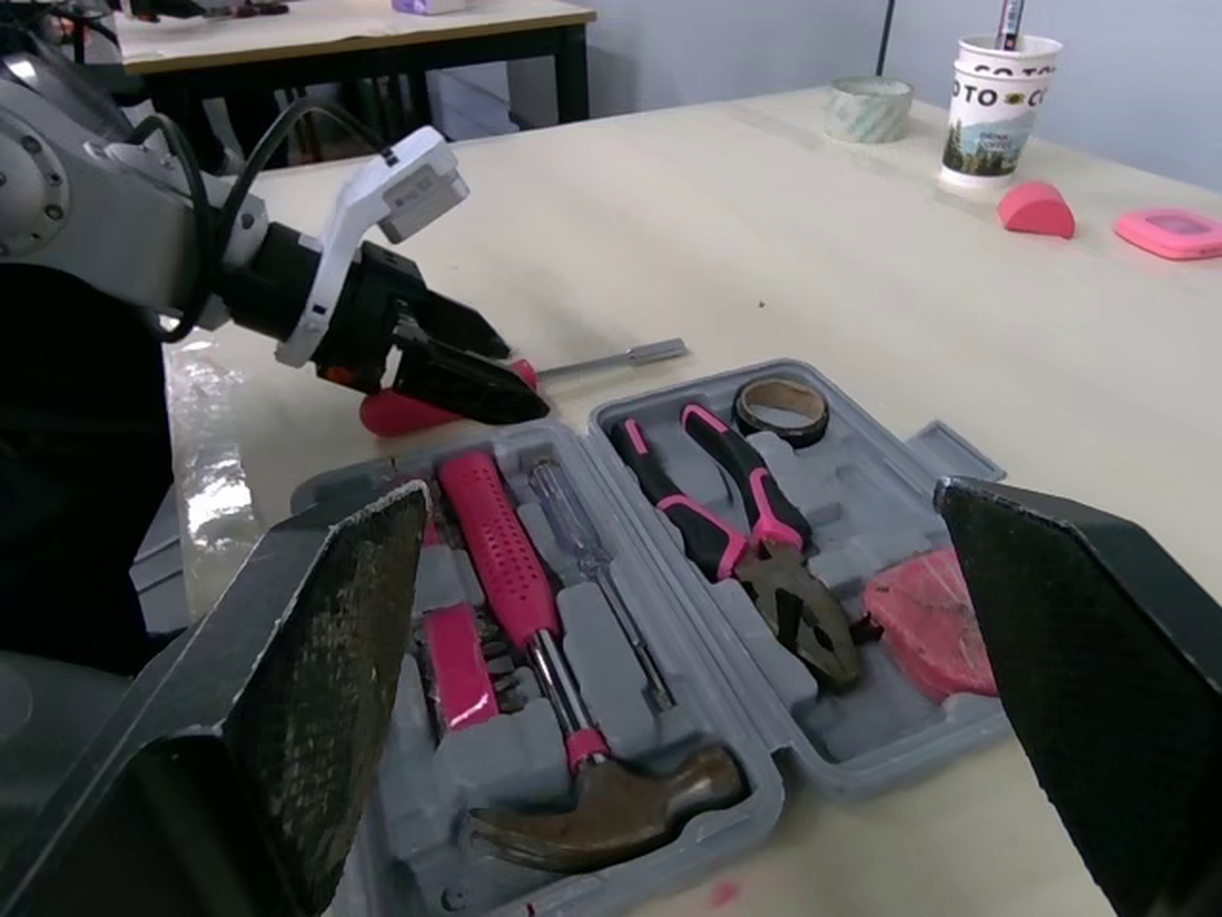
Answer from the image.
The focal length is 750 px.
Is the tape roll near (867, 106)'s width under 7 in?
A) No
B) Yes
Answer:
B)
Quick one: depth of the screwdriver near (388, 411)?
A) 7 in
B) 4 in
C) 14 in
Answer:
C)
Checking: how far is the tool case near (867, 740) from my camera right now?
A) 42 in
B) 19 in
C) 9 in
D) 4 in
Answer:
C)
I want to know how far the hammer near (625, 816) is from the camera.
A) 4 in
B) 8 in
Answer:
B)
